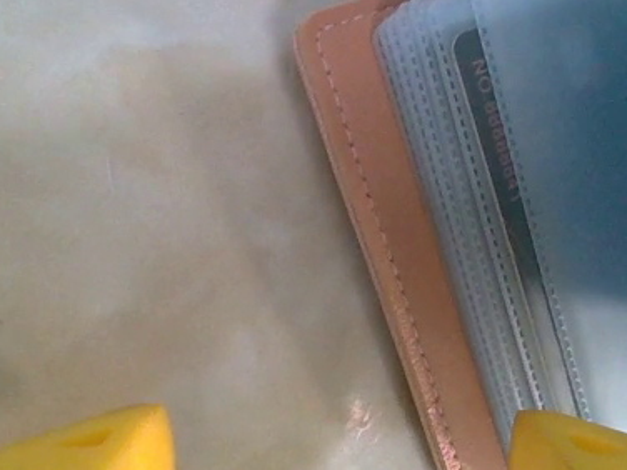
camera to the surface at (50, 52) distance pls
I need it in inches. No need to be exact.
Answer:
4 inches
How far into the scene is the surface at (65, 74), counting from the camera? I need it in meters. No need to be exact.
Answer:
0.09 meters
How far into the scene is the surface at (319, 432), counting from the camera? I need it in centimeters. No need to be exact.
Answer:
11 centimeters
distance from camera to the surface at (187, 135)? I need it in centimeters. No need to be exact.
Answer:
10 centimeters
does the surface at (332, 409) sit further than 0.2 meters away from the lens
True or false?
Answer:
False
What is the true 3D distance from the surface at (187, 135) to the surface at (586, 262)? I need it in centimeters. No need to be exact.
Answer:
7 centimeters
